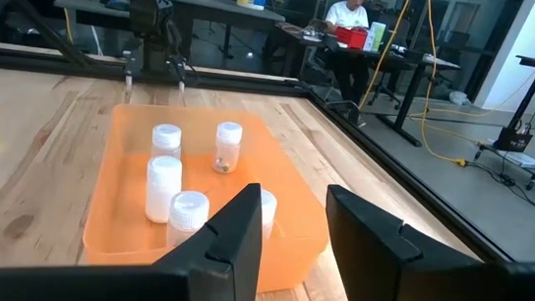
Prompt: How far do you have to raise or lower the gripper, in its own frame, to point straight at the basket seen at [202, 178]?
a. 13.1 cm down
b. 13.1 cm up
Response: a. 13.1 cm down

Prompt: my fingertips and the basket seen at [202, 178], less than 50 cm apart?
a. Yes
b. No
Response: a. Yes

